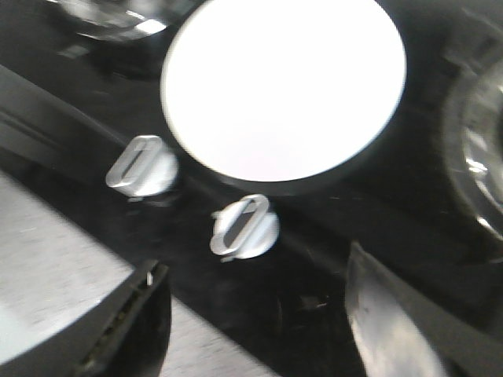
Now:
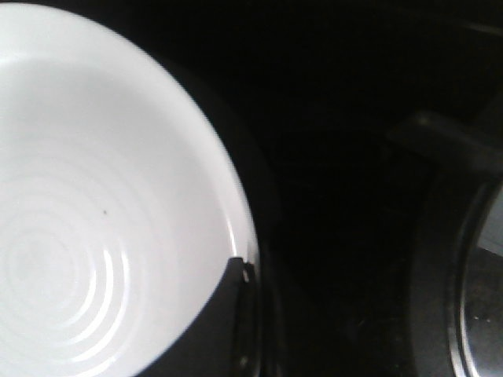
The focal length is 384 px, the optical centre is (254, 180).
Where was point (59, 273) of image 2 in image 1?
[281, 86]
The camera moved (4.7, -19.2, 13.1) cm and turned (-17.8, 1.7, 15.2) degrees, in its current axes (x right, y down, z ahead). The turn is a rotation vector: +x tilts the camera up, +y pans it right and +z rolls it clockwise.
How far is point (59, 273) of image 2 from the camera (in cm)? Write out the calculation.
Same point in image 1: (281, 86)
Lens distortion: small
With the camera's turn undone = (281, 86) rotated by (17.8, -1.7, -15.2) degrees = (226, -57)
Parallax in y = -57 - 273 = -330 px
Pixels from centre = -57 - 180 = -237 px
Depth = (focal length * move down - pixels from centre * move ahead) / parallax = (384 * (-19.2) - (-237) * 13.1) / (-330) = (-7372.8 - (-3104.7)) / (-330) = -4268.1 / (-330) = 12.9 cm
